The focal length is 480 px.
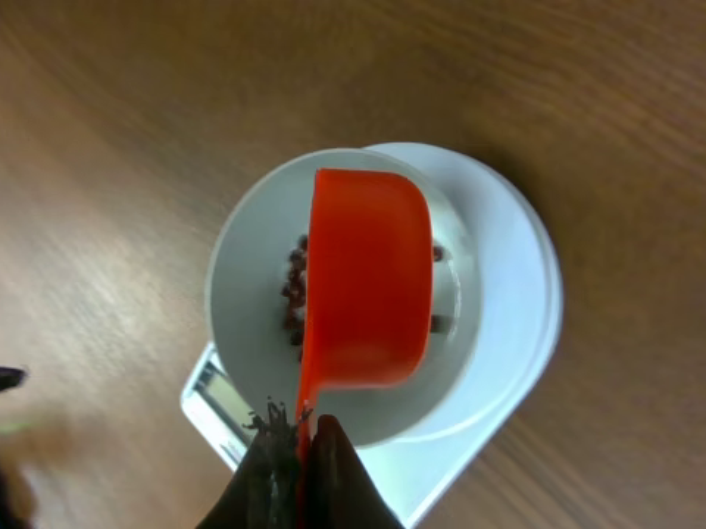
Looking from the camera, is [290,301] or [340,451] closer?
[340,451]

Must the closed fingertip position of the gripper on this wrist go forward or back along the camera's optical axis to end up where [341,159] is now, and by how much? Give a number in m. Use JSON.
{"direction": "forward", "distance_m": 0.105}

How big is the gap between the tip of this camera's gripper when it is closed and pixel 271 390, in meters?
0.126

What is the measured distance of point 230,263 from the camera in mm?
222

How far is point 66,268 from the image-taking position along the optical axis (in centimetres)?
38.3

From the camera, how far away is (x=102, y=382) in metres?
0.355

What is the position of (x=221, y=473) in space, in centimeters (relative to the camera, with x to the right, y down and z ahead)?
(-8.6, 13.7, 30.5)

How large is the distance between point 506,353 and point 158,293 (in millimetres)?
247

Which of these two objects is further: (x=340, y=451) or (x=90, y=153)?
(x=90, y=153)

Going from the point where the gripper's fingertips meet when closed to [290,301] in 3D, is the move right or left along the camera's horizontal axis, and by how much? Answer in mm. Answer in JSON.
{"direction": "left", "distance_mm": 24}

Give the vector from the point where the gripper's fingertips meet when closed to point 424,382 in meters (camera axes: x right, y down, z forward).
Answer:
(0.037, 0.013, 0.103)

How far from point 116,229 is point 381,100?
229 millimetres

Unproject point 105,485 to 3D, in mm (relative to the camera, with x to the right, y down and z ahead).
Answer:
(-188, 168, 345)

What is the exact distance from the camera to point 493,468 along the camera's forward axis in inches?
9.58

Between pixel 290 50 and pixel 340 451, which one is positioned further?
pixel 290 50

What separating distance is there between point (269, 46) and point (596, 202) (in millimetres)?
225

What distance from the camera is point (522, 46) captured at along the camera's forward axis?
0.842 ft

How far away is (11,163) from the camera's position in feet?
1.406

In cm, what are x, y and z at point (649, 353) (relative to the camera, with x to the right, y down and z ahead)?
(13.1, 4.0, 22.4)

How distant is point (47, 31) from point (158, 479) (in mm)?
416

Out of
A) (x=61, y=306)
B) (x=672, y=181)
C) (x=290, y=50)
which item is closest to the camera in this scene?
(x=672, y=181)

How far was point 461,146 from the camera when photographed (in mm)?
263

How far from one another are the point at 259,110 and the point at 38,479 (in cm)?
35.2

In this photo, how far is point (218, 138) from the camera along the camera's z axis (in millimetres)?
330

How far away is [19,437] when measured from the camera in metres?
0.389

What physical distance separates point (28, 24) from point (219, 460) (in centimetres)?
45.2

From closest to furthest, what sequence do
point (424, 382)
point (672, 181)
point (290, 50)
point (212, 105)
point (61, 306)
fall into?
1. point (424, 382)
2. point (672, 181)
3. point (290, 50)
4. point (212, 105)
5. point (61, 306)
